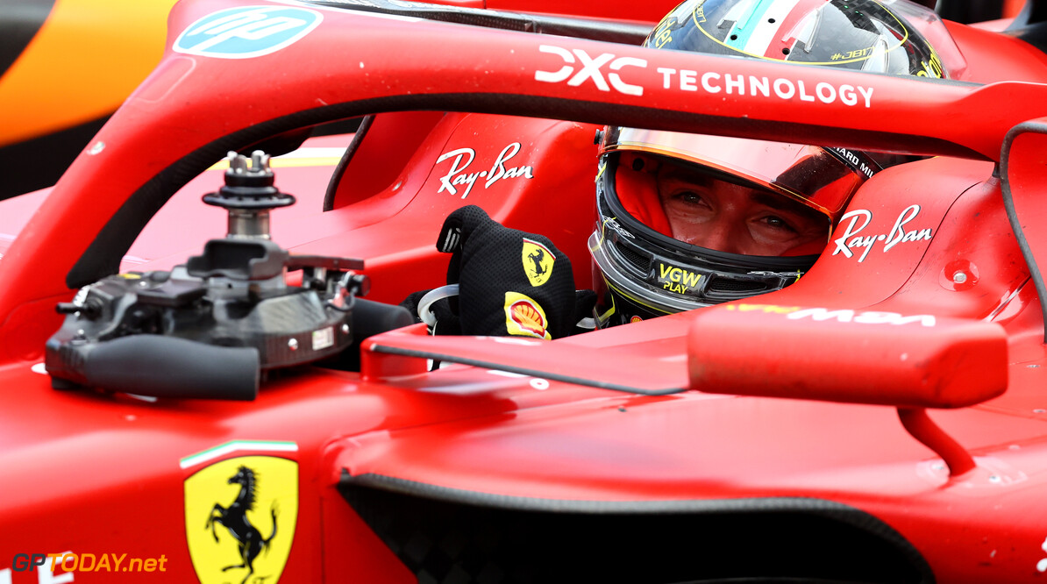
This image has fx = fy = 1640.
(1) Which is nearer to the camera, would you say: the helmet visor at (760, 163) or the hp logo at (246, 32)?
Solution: The hp logo, it seems.
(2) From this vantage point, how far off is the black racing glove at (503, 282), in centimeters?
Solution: About 141.2 cm from the camera.
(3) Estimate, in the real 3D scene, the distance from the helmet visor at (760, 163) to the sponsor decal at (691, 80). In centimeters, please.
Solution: It's about 30.4 cm.
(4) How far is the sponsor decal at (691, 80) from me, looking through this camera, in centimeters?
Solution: I'd say 130.1 cm.
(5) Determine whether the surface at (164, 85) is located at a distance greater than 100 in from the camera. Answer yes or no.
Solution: No.
